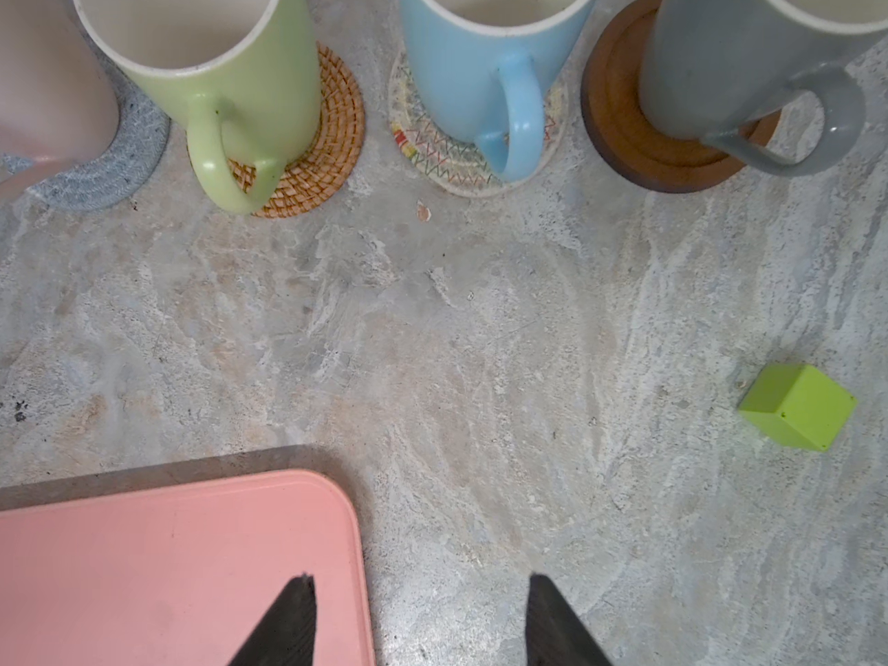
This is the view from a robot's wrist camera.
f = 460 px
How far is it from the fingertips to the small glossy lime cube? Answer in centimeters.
23.5

